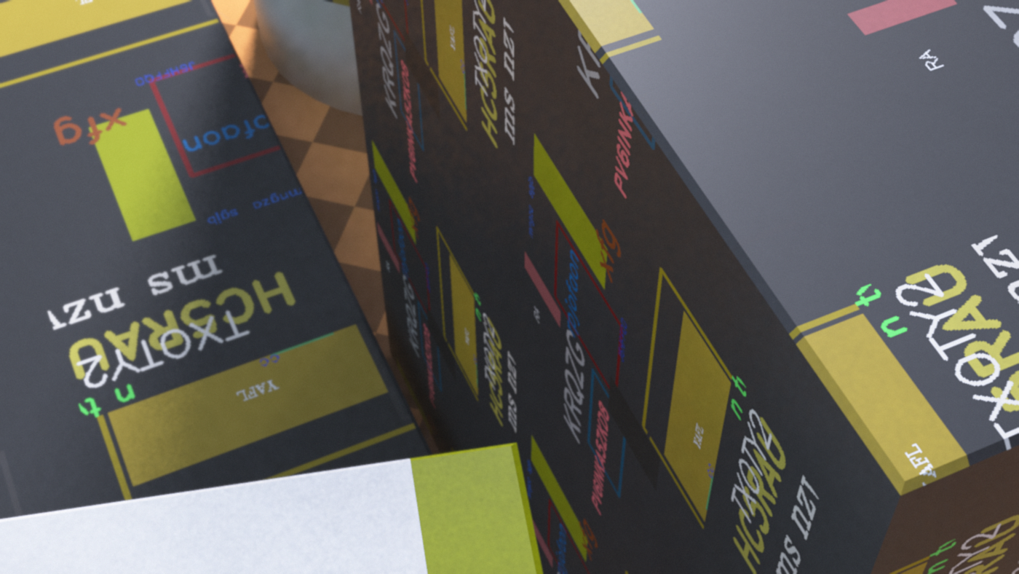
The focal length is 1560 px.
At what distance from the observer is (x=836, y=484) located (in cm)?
15.7

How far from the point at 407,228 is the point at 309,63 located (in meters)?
0.126

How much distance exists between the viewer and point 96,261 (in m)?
0.367

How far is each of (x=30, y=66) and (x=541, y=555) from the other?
0.660 feet

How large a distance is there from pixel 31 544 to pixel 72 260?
0.202m

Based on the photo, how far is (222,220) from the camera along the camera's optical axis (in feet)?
1.228

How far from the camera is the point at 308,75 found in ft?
1.403

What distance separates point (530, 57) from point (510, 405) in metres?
0.093

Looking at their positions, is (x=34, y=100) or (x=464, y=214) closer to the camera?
(x=464, y=214)

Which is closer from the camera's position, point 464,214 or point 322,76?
point 464,214

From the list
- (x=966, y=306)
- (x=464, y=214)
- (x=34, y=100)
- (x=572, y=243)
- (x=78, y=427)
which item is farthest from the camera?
(x=34, y=100)

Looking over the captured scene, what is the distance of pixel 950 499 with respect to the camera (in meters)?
0.150

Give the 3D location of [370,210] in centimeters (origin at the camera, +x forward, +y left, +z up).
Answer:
(40.9, 3.6, 2.0)

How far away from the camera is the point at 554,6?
0.186m

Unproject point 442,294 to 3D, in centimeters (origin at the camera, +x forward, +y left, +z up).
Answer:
(30.2, 1.3, -0.1)

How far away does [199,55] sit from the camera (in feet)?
1.339

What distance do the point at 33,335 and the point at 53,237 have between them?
0.093 ft

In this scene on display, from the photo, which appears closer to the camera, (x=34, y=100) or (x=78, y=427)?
(x=78, y=427)

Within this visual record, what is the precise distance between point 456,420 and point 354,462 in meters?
0.024

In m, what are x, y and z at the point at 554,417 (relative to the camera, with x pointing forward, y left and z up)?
(0.252, -0.007, -0.021)

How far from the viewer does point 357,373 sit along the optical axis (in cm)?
34.7

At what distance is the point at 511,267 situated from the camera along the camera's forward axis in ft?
0.808

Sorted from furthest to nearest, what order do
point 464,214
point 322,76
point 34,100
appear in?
point 322,76, point 34,100, point 464,214
